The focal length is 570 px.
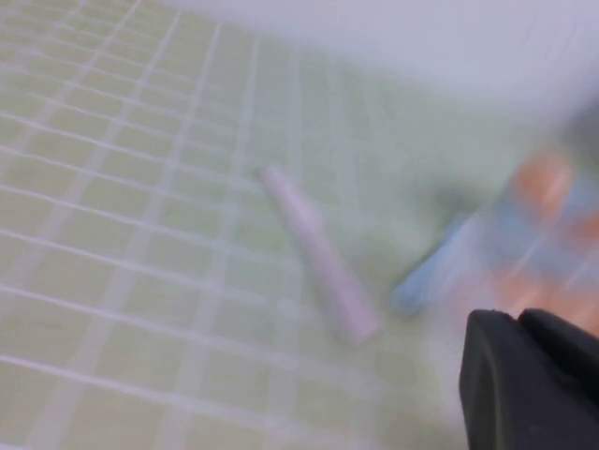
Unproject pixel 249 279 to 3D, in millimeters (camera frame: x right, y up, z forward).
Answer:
(-30, -29, 329)

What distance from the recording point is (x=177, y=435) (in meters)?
0.238

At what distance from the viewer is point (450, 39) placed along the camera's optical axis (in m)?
0.766

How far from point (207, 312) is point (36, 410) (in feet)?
0.314

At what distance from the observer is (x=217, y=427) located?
24.7cm

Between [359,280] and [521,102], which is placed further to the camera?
[521,102]

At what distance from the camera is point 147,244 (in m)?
0.323

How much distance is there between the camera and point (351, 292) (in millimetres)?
344

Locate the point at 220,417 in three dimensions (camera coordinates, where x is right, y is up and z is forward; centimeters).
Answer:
(-3.6, -8.2, 25.2)

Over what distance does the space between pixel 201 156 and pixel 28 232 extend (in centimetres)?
14.9

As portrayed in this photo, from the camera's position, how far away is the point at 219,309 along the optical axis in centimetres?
30.3

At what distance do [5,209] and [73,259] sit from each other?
5.0cm

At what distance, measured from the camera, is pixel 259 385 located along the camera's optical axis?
273 millimetres

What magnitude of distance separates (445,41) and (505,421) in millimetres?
766

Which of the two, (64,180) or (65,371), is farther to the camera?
(64,180)

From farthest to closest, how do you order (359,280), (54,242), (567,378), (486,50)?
(486,50)
(359,280)
(54,242)
(567,378)

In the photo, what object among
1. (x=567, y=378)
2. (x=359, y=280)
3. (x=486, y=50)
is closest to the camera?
(x=567, y=378)

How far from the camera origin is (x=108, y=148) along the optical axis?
38.7 cm

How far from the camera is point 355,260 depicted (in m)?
0.380

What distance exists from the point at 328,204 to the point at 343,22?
41.1 centimetres

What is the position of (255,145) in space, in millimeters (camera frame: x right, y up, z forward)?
(-37, 68, 458)

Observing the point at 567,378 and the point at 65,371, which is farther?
the point at 65,371

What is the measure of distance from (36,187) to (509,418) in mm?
317
